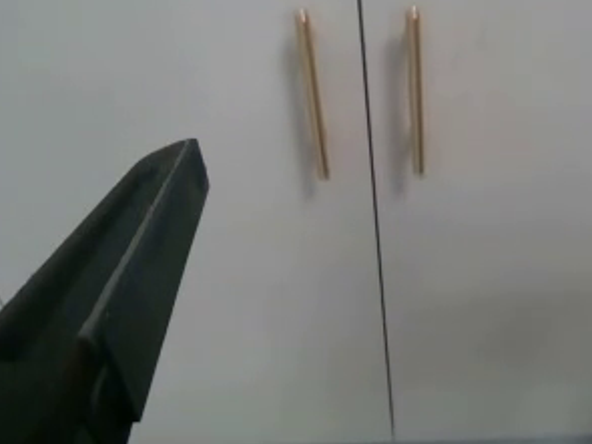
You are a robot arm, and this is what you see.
By my estimate, the spot at <9, 354> is 0.086 m from the camera.
Measured from the camera, the spot at <496, 53> is 0.480 m away.
Between the spot at <576, 346> and the spot at <462, 332>, the distance is 0.132 m.
Between the spot at <544, 298> and the spot at <221, 268>, the distance is 0.325 m.
The z-distance from the camera to the spot at <462, 332> is 0.699 m.
Measured from the camera, the spot at <221, 268> is 0.663 m away.
The spot at <332, 316> lies at roughly 0.700 m from the camera.
The camera sees the spot at <576, 346> at a depth of 0.702 m.
